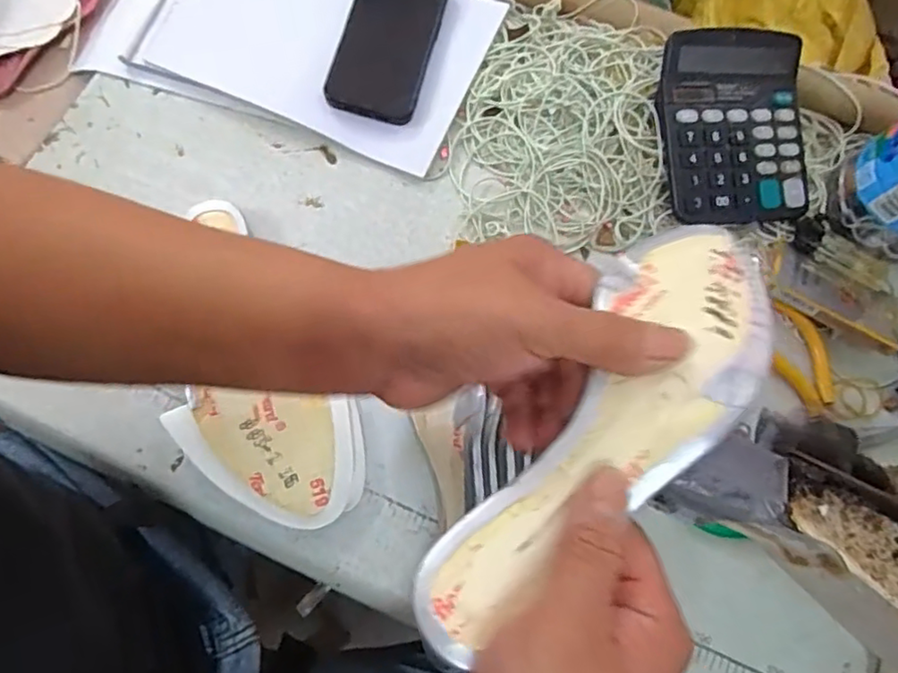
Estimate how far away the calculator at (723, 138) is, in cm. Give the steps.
Endpoints: (731, 27), (731, 223)
Real size: about 15.3 cm
Size in the image = 223 - 27 = 196 px
Focal length: about 610 px
Distance from the camera = focal length * real size / size in the image = 610 * 15.3 / 196 = 47.6 cm
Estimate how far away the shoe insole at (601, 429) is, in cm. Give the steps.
Endpoints: (711, 226), (466, 670)
Real size: about 22.1 cm
Size in the image = sqrt((711 - 466)^2 + (670 - 226)^2) = 507 px
Distance from the camera = focal length * real size / size in the image = 610 * 22.1 / 507 = 26.6 cm
